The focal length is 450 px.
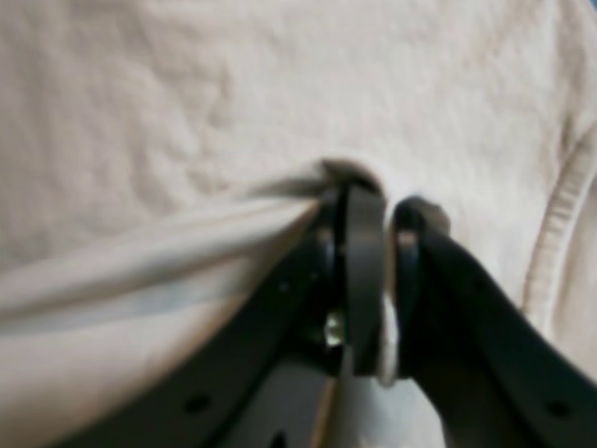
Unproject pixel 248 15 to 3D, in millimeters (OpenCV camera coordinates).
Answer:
(-16, -71, 161)

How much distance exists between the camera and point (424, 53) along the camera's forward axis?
0.457 feet

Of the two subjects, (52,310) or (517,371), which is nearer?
(517,371)

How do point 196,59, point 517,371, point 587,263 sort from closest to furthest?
point 517,371 → point 587,263 → point 196,59

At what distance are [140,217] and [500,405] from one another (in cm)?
13.3

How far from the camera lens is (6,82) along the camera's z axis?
188mm

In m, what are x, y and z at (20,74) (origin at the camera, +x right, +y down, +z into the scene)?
(-0.100, -0.055, 0.187)

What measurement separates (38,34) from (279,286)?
15.8cm

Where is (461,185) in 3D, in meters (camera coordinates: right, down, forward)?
(0.050, -0.012, 0.131)

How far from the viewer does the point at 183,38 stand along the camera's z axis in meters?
0.168

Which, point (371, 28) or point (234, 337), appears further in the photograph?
point (371, 28)

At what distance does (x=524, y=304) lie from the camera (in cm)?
12.1

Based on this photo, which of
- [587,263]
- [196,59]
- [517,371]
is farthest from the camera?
[196,59]

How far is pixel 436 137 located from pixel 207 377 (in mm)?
101

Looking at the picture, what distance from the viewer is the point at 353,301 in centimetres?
9.3

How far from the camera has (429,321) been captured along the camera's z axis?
87mm

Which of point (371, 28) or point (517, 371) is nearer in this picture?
point (517, 371)

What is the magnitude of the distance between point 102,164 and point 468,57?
12.9 centimetres

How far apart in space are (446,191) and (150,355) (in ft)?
0.335

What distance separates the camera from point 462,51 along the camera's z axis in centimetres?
13.5

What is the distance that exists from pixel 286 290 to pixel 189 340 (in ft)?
0.219

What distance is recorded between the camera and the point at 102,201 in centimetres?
16.9

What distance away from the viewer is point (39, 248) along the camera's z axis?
0.565 feet
